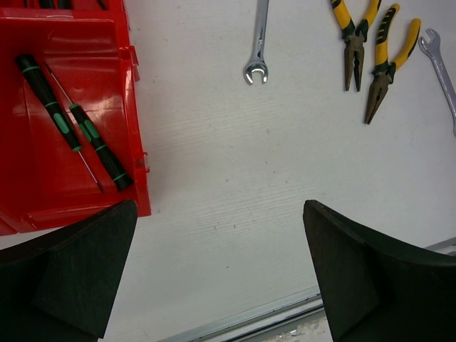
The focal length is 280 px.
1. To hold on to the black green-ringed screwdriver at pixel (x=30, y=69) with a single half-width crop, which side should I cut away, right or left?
Right.
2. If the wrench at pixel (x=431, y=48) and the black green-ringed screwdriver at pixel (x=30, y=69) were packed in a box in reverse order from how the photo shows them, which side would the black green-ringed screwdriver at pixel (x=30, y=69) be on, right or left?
Right.
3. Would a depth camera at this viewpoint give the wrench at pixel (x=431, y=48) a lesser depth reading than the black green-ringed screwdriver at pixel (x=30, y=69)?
No.
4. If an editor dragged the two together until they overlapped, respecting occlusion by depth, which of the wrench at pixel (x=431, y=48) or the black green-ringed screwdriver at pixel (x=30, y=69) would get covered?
The wrench.
